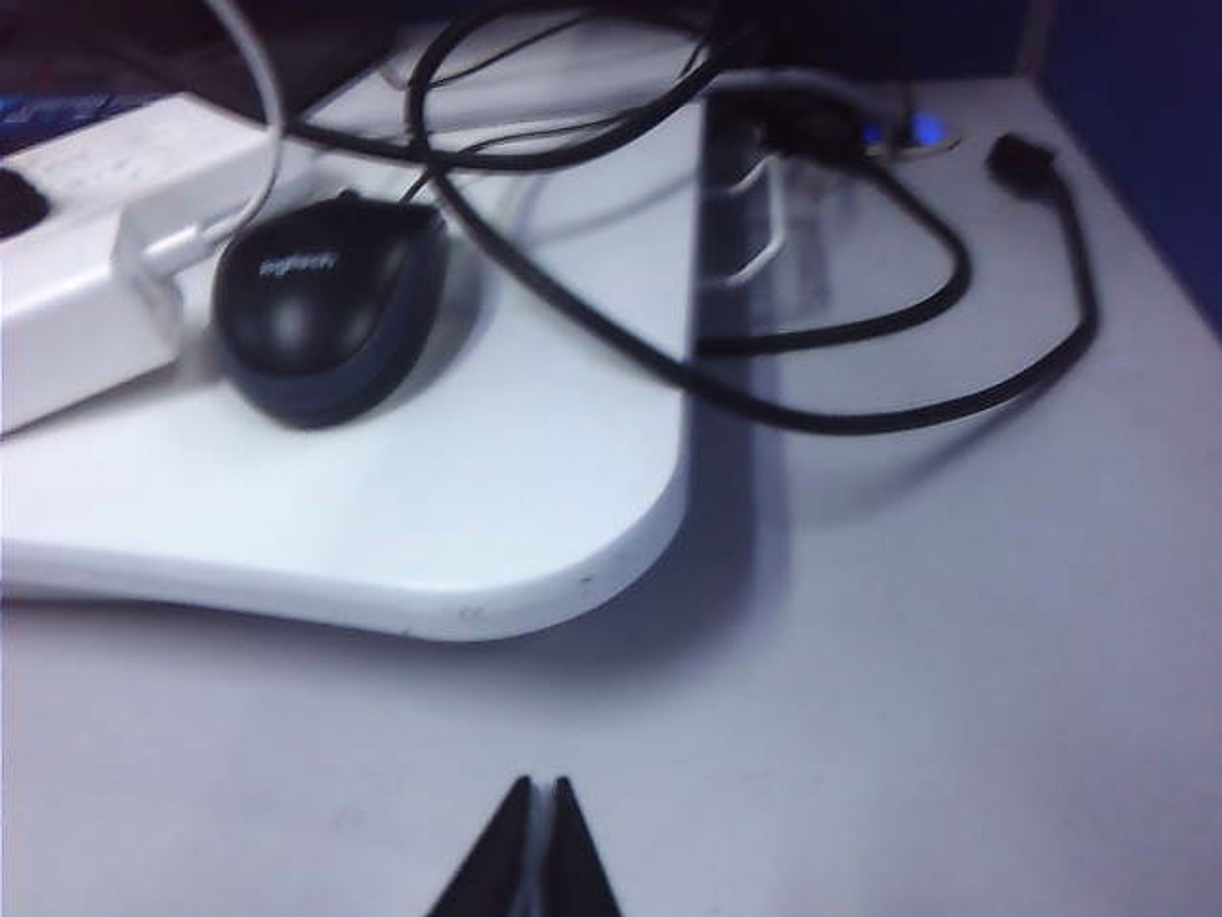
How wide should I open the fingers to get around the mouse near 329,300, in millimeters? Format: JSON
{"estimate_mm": 68}

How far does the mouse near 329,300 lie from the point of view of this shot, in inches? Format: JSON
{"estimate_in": 9.0}

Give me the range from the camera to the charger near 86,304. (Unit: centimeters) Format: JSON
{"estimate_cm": 22.7}

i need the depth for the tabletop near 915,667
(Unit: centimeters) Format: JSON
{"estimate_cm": 22.8}

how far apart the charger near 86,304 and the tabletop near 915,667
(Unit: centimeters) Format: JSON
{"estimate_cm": 23.6}

